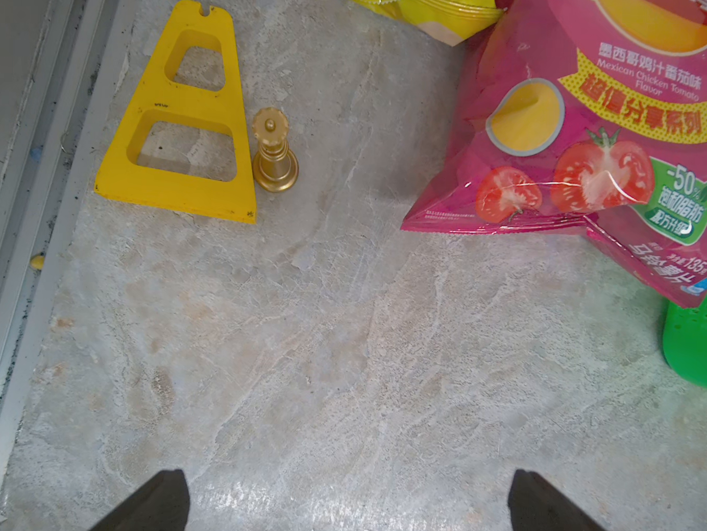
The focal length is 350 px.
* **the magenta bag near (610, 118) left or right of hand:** right
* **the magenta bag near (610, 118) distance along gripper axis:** 5.6 inches
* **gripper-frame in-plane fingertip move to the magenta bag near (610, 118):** right: 5.5 inches, up: 3.0 inches
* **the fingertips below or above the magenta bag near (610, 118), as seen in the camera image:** below
